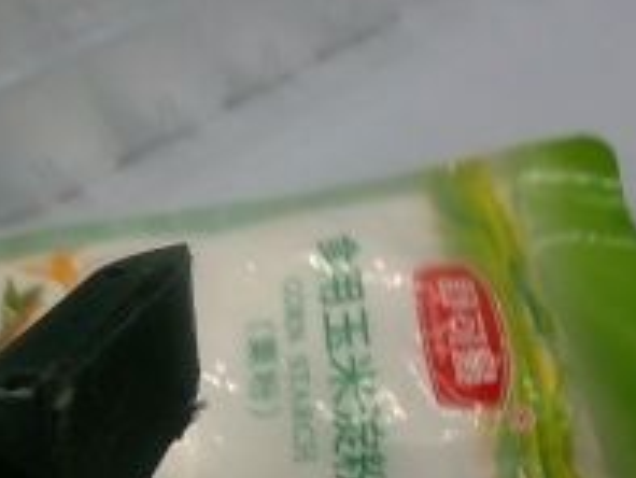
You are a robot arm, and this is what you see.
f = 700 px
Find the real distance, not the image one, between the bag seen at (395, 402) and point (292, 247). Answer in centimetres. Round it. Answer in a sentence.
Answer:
Between the bag seen at (395, 402) and point (292, 247), the distance is 5 centimetres.
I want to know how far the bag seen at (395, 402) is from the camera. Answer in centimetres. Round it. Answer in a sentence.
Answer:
From the viewpoint of this photo, the bag seen at (395, 402) is 16 centimetres away.
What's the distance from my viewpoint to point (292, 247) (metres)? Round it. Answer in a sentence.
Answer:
The camera sees point (292, 247) at a depth of 0.19 metres.
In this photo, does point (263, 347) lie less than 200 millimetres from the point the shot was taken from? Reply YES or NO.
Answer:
YES
